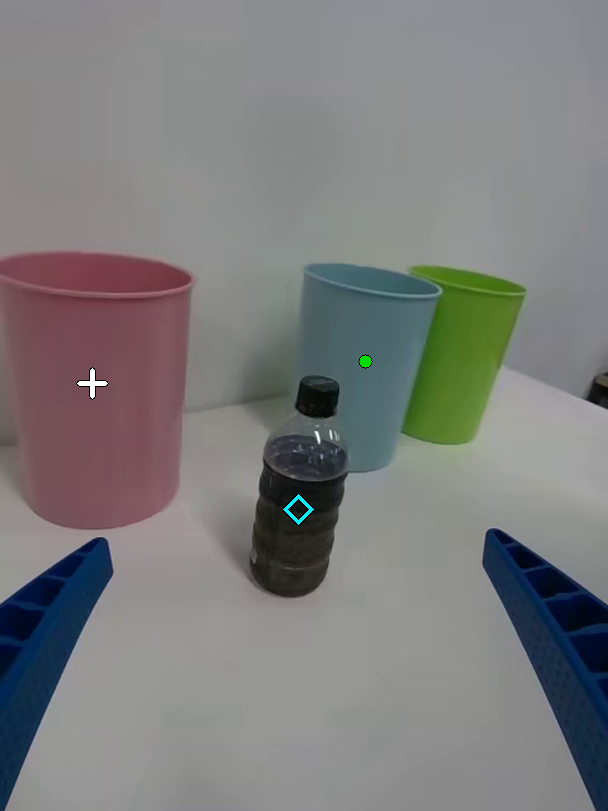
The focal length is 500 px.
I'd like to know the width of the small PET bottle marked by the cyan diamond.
About 6.5 centimetres.
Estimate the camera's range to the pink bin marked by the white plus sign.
About 39.4 centimetres.
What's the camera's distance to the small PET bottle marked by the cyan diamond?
About 37.6 centimetres.
